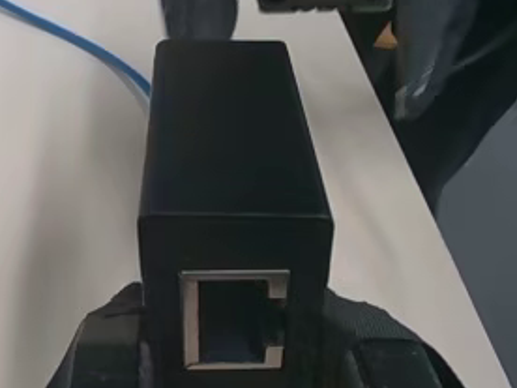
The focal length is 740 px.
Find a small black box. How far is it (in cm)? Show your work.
Pixel: (233, 199)
Opposite edges: (145, 293), (323, 293)
Span in the image = 323 − 145 = 178 px
True span ≈ 1.9 cm
Depth = focal length × true span / span in the image = 740 × 1.9 / 178 = 7.9 cm
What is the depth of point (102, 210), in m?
0.296
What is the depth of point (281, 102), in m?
0.098
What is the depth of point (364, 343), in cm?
7.7
